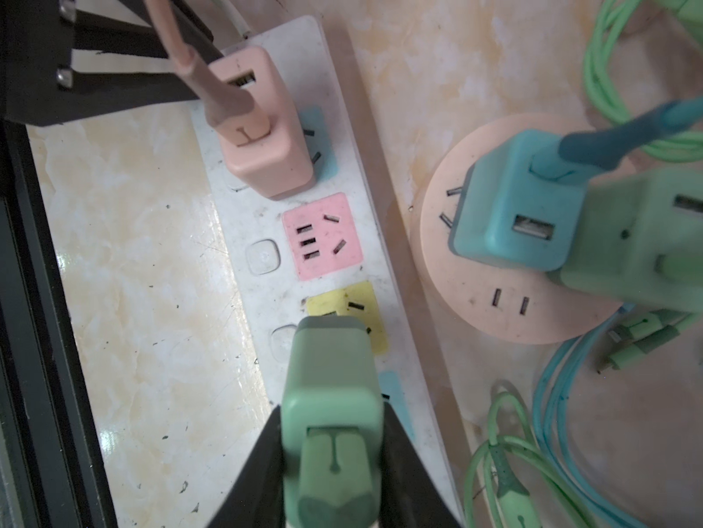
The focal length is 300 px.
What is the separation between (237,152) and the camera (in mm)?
97

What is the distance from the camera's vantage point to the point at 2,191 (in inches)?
6.97

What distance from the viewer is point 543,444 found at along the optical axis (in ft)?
0.54

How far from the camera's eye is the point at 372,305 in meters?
0.14

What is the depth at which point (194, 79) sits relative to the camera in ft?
0.20

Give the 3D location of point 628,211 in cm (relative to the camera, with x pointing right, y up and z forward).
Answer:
(9.1, 1.7, 10.4)

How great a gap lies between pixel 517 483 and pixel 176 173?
242 millimetres

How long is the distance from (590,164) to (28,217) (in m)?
0.29

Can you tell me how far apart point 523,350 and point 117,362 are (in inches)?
9.76

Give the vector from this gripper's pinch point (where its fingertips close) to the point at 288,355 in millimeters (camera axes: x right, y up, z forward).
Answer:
(-24, 4, 52)

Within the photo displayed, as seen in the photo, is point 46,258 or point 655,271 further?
point 46,258

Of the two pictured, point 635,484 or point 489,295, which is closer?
point 489,295

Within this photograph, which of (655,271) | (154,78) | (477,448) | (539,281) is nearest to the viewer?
(655,271)

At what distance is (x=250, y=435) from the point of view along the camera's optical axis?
0.597ft

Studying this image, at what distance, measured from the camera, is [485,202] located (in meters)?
0.11

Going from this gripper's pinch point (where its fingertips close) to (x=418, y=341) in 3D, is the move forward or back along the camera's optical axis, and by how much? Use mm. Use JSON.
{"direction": "forward", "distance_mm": 80}

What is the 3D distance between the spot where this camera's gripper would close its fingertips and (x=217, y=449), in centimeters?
13.1

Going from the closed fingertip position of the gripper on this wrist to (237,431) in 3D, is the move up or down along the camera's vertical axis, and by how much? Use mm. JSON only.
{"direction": "down", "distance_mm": 50}

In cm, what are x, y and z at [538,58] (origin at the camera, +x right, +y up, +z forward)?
(10.3, 10.7, 16.7)

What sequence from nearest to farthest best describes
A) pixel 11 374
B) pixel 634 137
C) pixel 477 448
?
1. pixel 634 137
2. pixel 477 448
3. pixel 11 374

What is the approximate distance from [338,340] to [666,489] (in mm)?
211

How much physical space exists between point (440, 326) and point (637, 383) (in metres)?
0.10

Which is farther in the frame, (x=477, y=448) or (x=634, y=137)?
(x=477, y=448)

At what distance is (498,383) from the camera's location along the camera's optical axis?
175mm

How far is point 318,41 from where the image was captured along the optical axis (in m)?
0.14

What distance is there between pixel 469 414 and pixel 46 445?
10.61 inches

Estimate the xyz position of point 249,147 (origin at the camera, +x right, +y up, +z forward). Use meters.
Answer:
(-0.035, 0.037, 0.097)
